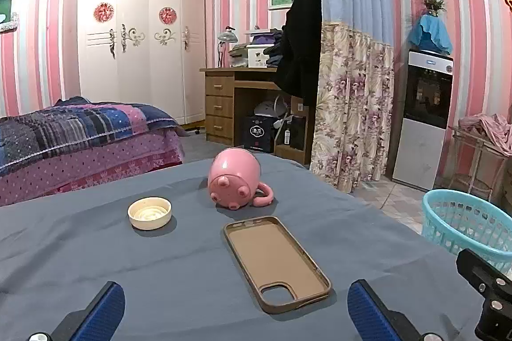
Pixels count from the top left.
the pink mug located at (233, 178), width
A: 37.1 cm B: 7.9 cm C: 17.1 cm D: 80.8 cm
B
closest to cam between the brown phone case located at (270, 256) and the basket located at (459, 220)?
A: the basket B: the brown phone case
B
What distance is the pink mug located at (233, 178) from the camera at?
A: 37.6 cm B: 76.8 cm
A
